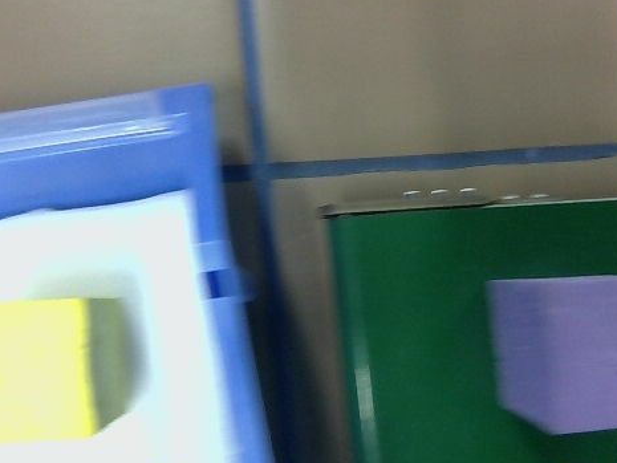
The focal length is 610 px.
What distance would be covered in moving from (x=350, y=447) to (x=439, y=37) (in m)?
0.241

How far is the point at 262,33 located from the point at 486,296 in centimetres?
20.1

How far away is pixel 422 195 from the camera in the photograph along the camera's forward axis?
36.3 cm

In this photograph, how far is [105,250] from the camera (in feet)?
1.069

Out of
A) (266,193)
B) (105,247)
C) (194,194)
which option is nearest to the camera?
(194,194)

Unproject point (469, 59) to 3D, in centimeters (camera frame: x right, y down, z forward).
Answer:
(9.6, -10.3, 37.1)

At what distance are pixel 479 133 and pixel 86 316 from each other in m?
0.241

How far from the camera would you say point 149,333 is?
32.0 cm

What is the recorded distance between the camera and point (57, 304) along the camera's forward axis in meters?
0.271

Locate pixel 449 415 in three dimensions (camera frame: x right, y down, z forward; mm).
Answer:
(67, 88, 288)

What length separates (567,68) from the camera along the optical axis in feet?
1.219

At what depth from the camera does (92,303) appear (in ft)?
0.934

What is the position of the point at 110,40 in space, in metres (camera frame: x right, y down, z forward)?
(-0.116, -0.112, 0.368)

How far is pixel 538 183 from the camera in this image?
36.5 centimetres

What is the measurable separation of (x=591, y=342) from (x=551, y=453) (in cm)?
7.0

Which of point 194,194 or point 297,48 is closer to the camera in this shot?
point 194,194

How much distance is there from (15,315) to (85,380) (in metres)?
0.042

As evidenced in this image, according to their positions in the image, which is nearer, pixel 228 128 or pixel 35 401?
pixel 35 401

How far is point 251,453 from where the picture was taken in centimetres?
22.4

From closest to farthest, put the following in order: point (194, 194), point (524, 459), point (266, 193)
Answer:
point (194, 194) → point (524, 459) → point (266, 193)

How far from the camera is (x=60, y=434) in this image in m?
0.266

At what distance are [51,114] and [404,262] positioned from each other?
19.0 cm

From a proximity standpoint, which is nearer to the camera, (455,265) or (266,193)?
(455,265)
